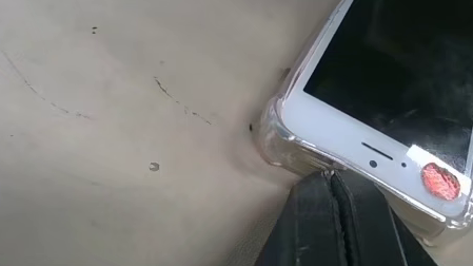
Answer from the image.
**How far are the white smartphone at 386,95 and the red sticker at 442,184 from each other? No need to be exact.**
3 centimetres

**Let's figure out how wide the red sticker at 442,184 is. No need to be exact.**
1 centimetre

